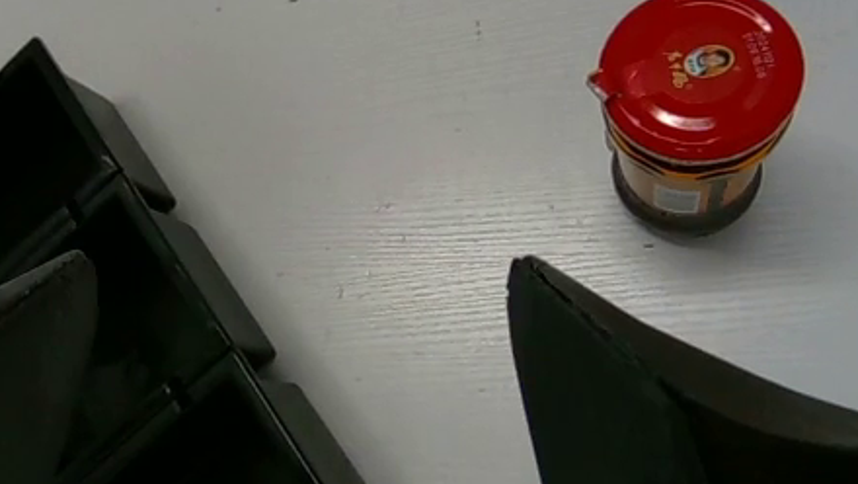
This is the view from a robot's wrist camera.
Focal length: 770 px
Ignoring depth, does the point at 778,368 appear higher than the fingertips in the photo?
Nope.
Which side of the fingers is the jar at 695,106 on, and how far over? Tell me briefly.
129 millimetres right or so.
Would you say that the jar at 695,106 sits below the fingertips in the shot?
Nope.
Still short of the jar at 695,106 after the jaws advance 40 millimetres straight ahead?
Yep
